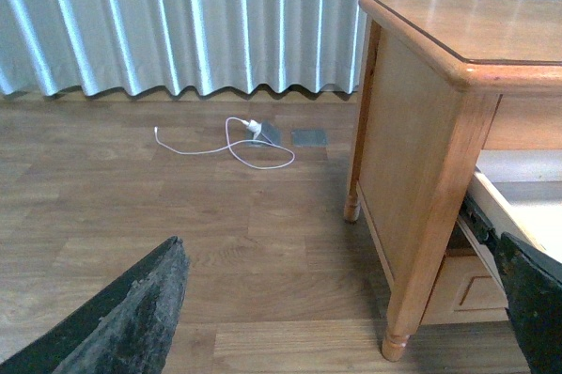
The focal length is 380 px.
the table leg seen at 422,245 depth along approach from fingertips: 0.276 m
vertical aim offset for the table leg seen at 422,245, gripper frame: down by 0.236 m
